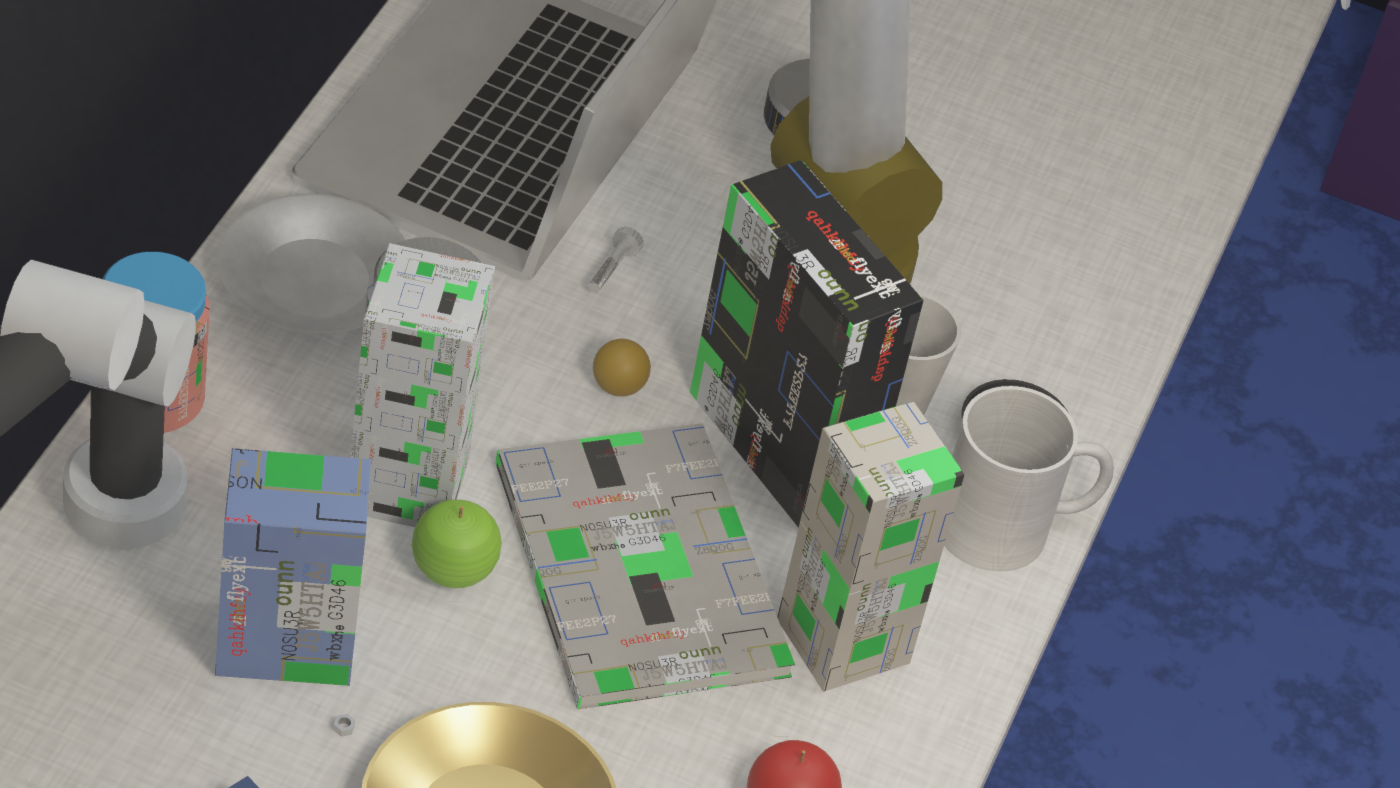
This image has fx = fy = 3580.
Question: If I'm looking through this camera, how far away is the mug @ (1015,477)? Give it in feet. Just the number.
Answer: 8.2

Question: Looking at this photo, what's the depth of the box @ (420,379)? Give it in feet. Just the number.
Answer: 7.9

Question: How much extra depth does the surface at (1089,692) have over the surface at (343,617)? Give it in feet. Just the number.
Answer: 4.5

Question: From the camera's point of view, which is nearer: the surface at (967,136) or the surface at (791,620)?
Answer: surface at (791,620)

